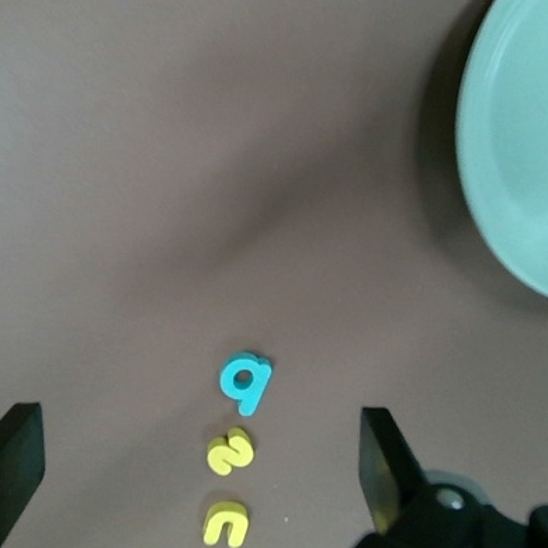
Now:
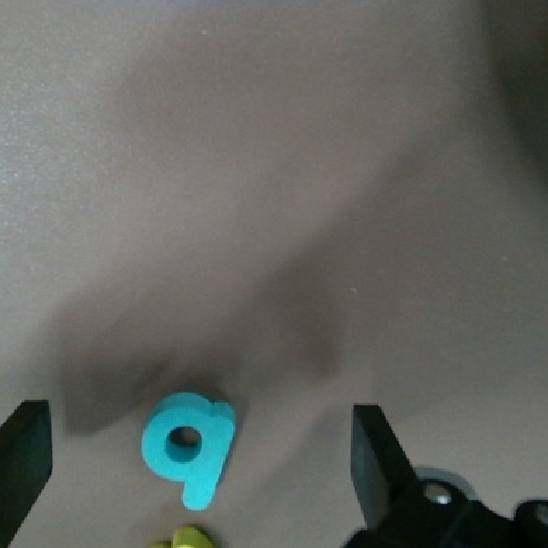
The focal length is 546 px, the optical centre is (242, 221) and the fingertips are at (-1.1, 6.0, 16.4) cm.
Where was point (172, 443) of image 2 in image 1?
[236, 379]
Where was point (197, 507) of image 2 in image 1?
[246, 414]
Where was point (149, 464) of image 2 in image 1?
[223, 388]
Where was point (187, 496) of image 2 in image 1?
[241, 408]
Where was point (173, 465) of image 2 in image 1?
[235, 390]
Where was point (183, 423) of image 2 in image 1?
[244, 368]
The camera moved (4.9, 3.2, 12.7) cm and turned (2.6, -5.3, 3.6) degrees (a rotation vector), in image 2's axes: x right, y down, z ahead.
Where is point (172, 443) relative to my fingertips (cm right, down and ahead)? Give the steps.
Match in image 1: (236, 379)
Lens distortion: small
With the camera's turn undone = (236, 379) rotated by (-2.6, 5.3, -3.6) degrees = (298, 405)
Shift in x = 298 - 172 = 126 px
Pixels from centre = 298 - 242 = 56 px
Depth = (focal length * move right - pixels from centre * move ahead) / shift = (546 * 4.9 - 56 * 12.7) / 126 = (2675.4 - 711.2) / 126 = 1964.2 / 126 = 15.6 cm
Right of the camera = (x - centre x) * depth / focal length = (172 - 242) * 15.6 / 546 = -2.0 cm
Down from the camera = (y - centre y) * depth / focal length = (443 - 221) * 15.6 / 546 = 6.3 cm
Offset = (right, down, depth) - fingertips = (-2.0, 6.3, 15.6) - (-1.1, 6.0, 16.4) = (-0.9, 0.3, -0.8) cm
Between the fingers? yes
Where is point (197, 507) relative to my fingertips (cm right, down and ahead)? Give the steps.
Match in image 1: (246, 414)
Lens distortion: small
With the camera's turn undone = (246, 414) rotated by (-2.6, 5.3, -3.6) degrees = (310, 441)
Shift in x = 310 - 197 = 113 px
Pixels from centre = 310 - 242 = 68 px
Depth = (focal length * move right - pixels from centre * move ahead) / shift = (546 * 4.9 - 68 * 12.7) / 113 = (2675.4 - 863.6) / 113 = 1811.8 / 113 = 16.0 cm
Right of the camera = (x - centre x) * depth / focal length = (197 - 242) * 16.0 / 546 = -1.3 cm
Down from the camera = (y - centre y) * depth / focal length = (507 - 221) * 16.0 / 546 = 8.4 cm
Offset = (right, down, depth) - fingertips = (-1.3, 8.4, 16.0) - (-1.1, 6.0, 16.4) = (-0.2, 2.4, -0.4) cm
Between the fingers? no
